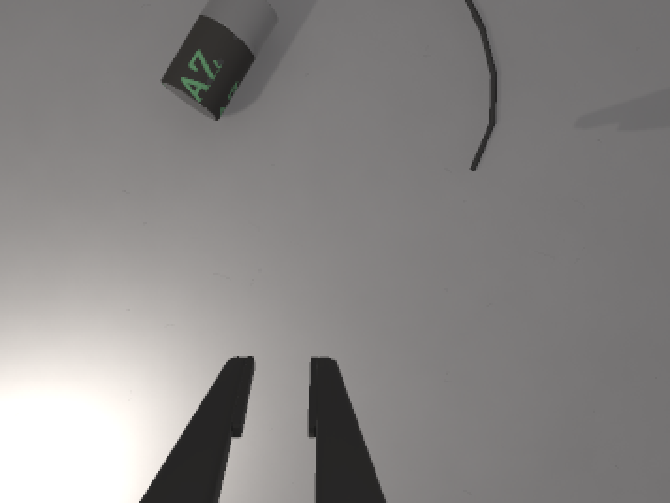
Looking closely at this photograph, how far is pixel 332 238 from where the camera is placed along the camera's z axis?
0.820ft

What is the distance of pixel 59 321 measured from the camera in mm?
252

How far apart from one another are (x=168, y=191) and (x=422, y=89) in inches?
6.01

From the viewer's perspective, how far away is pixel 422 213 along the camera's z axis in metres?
0.25

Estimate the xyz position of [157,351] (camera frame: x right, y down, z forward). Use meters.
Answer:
(-0.101, 0.057, 0.250)

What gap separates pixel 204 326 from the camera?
250mm

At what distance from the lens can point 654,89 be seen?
9.80 inches

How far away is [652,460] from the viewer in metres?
0.24

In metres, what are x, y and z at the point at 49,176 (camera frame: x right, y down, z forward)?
(-0.162, -0.042, 0.256)

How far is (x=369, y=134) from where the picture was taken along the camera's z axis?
0.826 feet

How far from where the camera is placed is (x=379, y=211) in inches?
9.83
